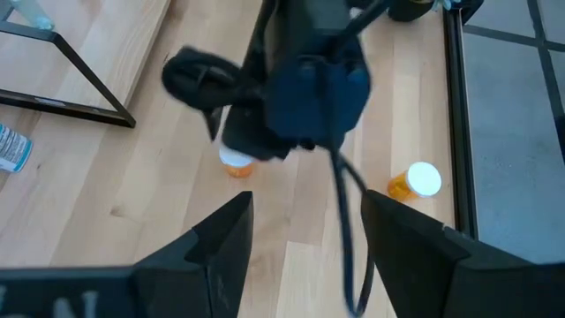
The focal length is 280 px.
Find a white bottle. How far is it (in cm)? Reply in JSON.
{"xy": [14, 142], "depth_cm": 35.7}
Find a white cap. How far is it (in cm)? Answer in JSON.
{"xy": [422, 176], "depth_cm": 36.5}
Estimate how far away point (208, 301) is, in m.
0.061
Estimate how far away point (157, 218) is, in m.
0.372
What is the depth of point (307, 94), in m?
0.161
